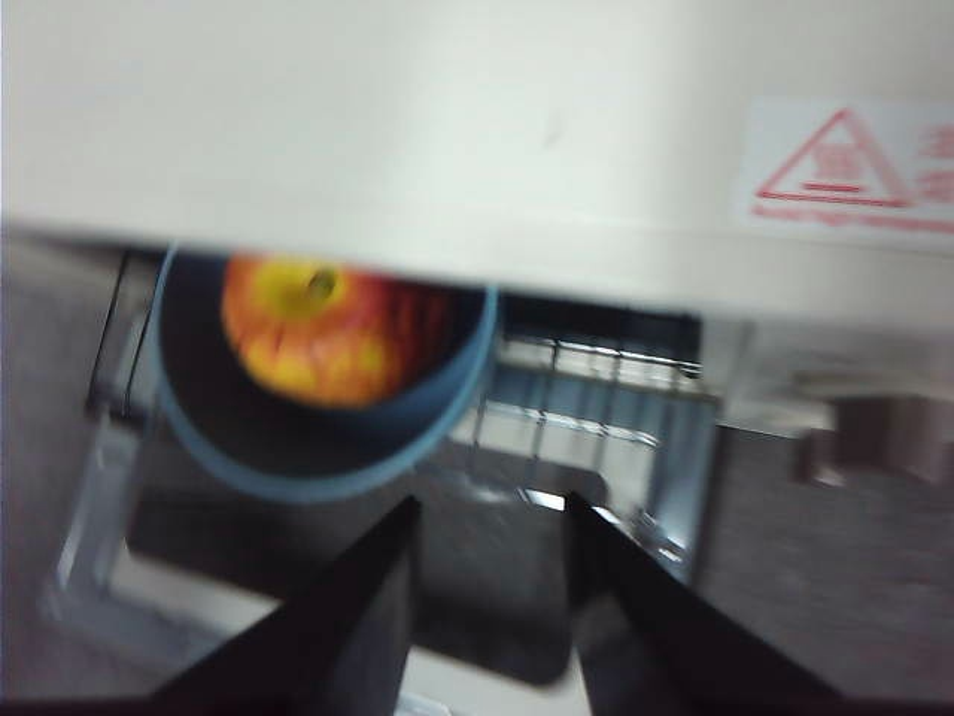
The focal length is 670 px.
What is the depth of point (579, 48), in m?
0.116
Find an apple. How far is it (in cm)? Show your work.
Position in the image: (321, 330)
Endpoints: (221, 316), (435, 355)
Span in the image = √((435 - 221)² + (355 - 316)²) = 218 px
True span ≈ 6.9 cm
Distance from the camera = focal length × true span / span in the image = 670 × 6.9 / 218 = 21.2 cm
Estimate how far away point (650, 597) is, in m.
0.084
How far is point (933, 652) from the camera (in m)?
0.256
